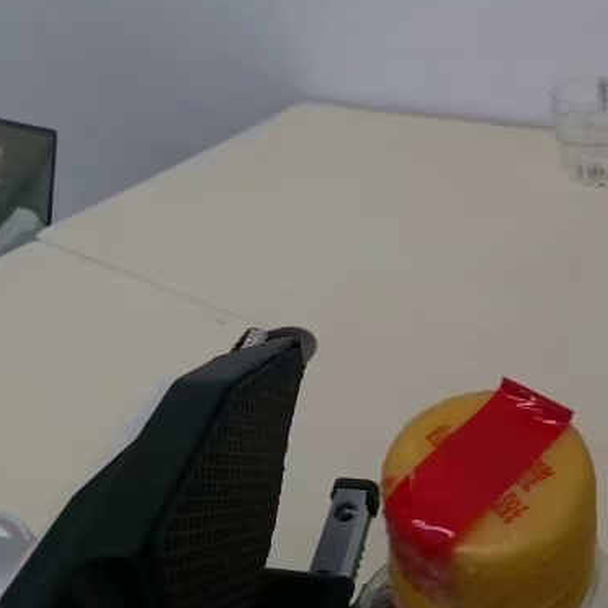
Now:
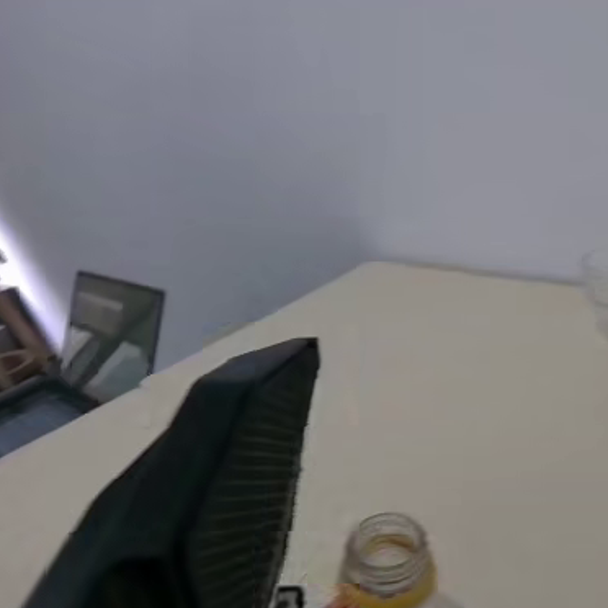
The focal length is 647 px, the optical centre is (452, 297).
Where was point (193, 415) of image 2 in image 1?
on the gripper
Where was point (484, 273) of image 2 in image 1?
[431, 117]
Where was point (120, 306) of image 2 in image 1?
[0, 150]
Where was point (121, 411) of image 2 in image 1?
[14, 266]
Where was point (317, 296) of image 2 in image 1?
[241, 141]
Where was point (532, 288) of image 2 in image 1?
[486, 131]
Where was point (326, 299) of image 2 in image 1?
[251, 144]
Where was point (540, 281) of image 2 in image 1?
[495, 125]
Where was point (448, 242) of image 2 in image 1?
[391, 80]
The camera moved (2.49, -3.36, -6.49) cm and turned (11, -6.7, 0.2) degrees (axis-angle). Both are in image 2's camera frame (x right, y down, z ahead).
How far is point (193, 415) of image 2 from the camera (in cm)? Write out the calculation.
In image 1: it moves with the camera, so can't triangulate
Estimated depth ≈ 7.0 cm
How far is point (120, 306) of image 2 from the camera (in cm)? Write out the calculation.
In image 1: (0, 150)
Lens distortion: small
Without the rotation = (0, 150) rotated by (-11, 6.7, -0.2) degrees = (113, 284)
Shift in y = 284 - 306 = -22 px
Pixels from centre = 284 - 297 = -13 px
Depth = (focal length × move down - pixels from centre × move ahead) / shift = (647 × (-3.36) - (-13) × (-6.49)) / (-22) = (-2173.92 - 84.37) / (-22) = -2258.29 / (-22) = 102.6 cm
